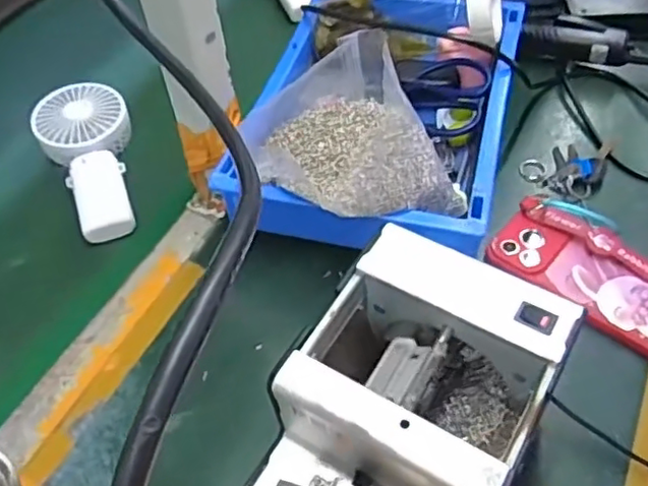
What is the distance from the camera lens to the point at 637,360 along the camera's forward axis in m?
0.483

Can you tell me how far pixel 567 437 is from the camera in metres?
0.441

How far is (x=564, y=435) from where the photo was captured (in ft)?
1.449

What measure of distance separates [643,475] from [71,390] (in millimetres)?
415

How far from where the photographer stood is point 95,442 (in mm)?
473

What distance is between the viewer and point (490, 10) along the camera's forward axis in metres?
0.578

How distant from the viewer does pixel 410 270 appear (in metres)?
0.377

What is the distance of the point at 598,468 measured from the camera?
0.432m

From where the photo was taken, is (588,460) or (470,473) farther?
(588,460)

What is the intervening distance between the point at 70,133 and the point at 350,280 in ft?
1.285

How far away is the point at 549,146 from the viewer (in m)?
0.625

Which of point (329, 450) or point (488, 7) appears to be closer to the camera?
point (329, 450)

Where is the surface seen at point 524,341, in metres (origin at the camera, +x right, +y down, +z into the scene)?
(0.105, 0.052, 0.338)

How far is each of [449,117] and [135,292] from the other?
1.042ft

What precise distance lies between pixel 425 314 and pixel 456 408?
0.235 feet

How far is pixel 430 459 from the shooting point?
0.307 meters

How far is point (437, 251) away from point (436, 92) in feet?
0.847

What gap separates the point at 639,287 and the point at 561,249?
0.067 m

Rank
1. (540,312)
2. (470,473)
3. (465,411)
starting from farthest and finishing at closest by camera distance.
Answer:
(465,411) → (540,312) → (470,473)

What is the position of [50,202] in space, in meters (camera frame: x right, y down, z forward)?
(-0.249, -0.037, 0.610)

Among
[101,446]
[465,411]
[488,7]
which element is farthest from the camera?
[488,7]

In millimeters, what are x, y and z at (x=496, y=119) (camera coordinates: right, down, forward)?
(146, -105, 545)

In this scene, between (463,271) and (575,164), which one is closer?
(463,271)
